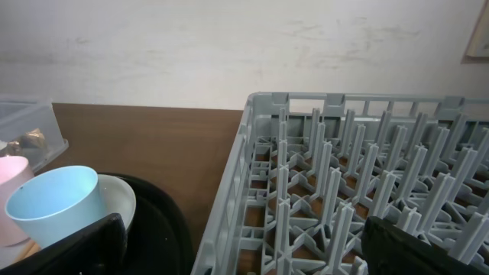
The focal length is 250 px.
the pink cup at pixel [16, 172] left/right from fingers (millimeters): left 263
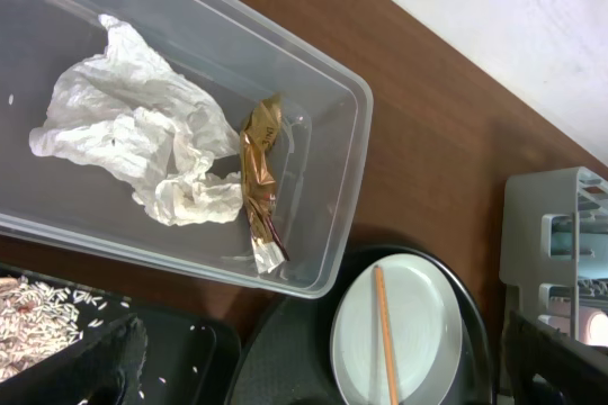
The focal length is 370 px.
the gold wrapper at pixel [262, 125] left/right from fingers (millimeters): left 58
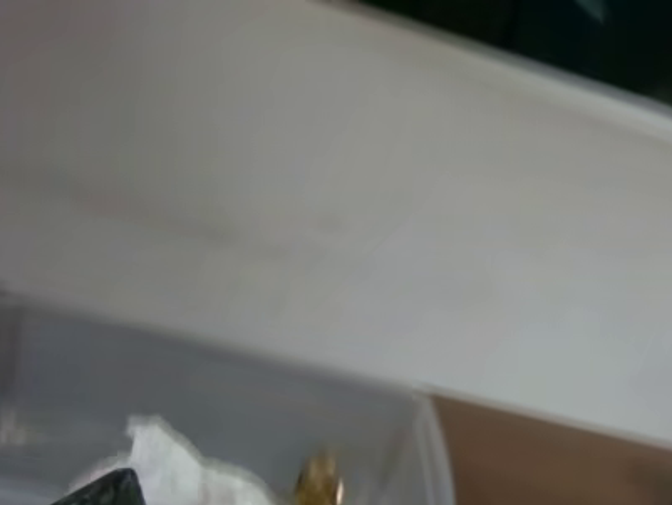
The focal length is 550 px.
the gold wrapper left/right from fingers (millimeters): left 67
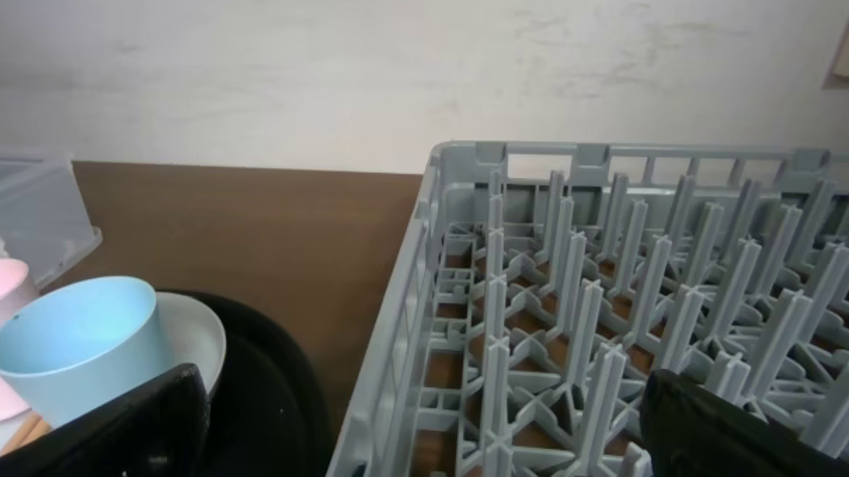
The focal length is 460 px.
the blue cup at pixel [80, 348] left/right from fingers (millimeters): left 201
